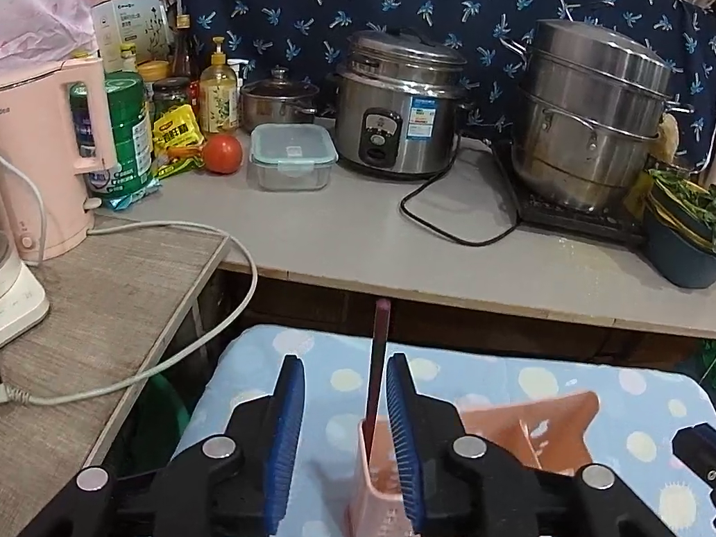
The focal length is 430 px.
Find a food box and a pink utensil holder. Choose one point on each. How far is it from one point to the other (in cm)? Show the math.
Food box: pixel (291, 152), depth ≈ 71.5 cm
Pink utensil holder: pixel (378, 506), depth ≈ 22.3 cm
Gap in the image plane ≈ 34.4 cm
Depth gap = 71.5 − 22.3 = 49.2 cm
Straight-line distance = √(gap in the image plane² + depth gap²) = √(34.4² + 49.2²) = 60.0 cm
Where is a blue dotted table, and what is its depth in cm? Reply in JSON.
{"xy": [621, 429], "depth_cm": 40.1}
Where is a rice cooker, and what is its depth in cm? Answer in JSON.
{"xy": [399, 117], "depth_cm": 72.2}
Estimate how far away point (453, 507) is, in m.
0.064
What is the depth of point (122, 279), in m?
0.465
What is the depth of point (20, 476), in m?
0.241
